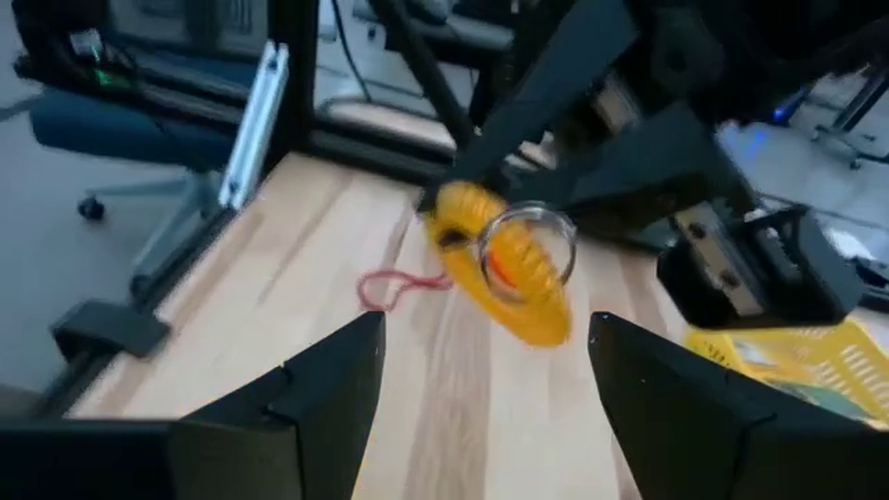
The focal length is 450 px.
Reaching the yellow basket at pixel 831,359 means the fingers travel 13 inches right, 7 inches down and 9 inches forward.
